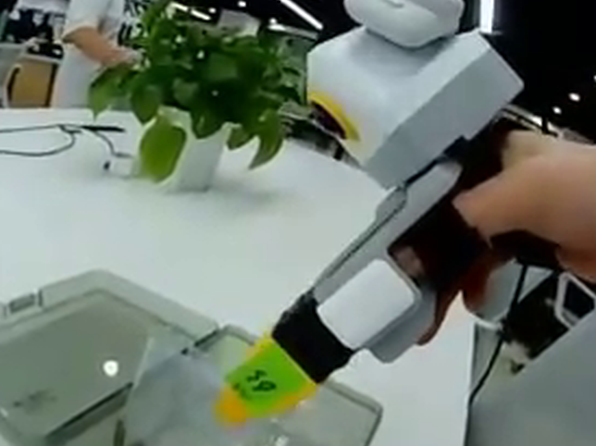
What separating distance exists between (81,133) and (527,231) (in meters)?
0.961

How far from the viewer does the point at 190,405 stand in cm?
25.7

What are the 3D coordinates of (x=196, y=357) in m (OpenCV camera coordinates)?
(-0.060, 0.080, 0.260)

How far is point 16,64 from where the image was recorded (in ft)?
8.124

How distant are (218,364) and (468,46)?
22.8 centimetres

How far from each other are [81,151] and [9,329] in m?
0.620

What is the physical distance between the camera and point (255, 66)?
2.186ft

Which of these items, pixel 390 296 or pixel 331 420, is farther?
pixel 331 420

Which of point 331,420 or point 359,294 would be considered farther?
point 331,420

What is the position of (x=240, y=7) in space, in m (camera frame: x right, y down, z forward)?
(-0.630, -2.654, 5.133)

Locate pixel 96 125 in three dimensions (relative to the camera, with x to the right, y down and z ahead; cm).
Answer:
(-48.3, -25.8, 103.9)

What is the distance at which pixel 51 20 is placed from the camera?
13.519ft

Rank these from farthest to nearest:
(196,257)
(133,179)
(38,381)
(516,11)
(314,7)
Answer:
(314,7) → (516,11) → (133,179) → (196,257) → (38,381)

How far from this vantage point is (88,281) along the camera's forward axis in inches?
12.32

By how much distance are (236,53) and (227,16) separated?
5.105 m

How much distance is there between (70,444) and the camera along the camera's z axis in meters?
0.166

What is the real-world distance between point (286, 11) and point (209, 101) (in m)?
5.078

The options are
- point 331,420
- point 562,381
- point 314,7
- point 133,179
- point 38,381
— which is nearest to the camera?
point 38,381

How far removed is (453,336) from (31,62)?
14.646ft

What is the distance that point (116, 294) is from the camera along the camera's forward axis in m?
0.317

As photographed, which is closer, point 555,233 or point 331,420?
point 555,233

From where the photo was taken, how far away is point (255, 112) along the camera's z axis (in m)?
0.685

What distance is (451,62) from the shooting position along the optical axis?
153 mm
